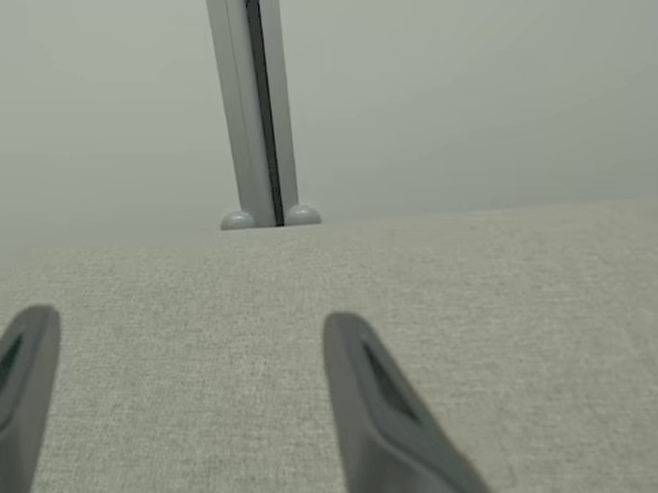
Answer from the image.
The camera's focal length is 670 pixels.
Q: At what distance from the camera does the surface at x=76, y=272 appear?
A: That's 39.9 centimeters.
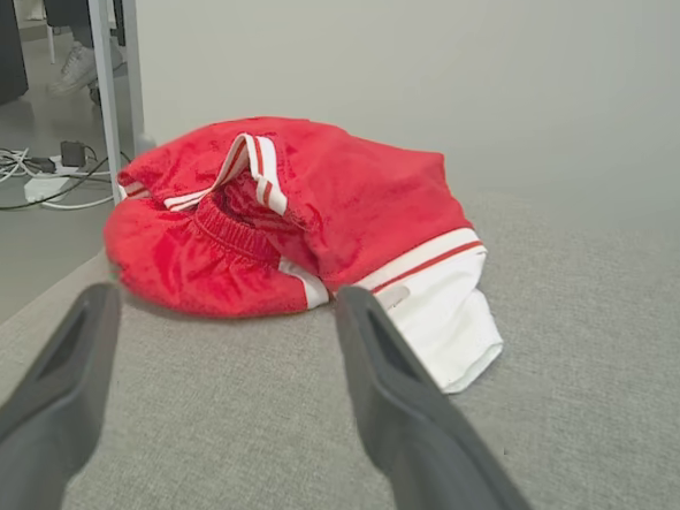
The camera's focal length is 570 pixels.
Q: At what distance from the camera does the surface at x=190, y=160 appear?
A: That's 36.0 centimeters.
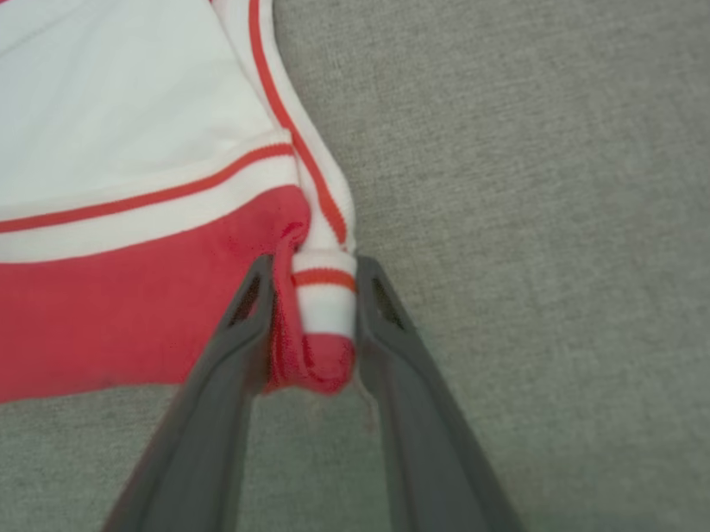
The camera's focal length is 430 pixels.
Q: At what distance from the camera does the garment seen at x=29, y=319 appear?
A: That's 12.5 centimeters.
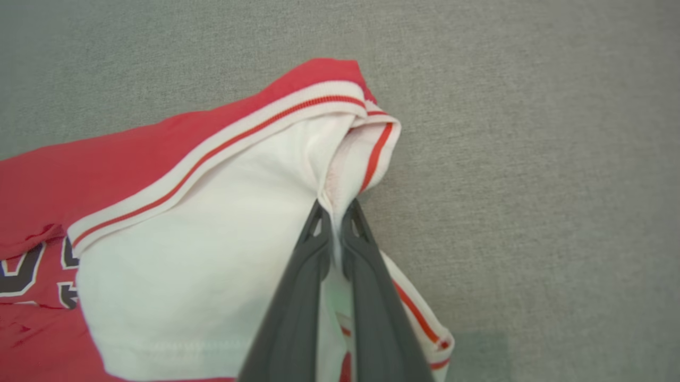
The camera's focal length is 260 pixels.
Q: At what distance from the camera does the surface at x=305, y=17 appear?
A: That's 17.7 centimeters.
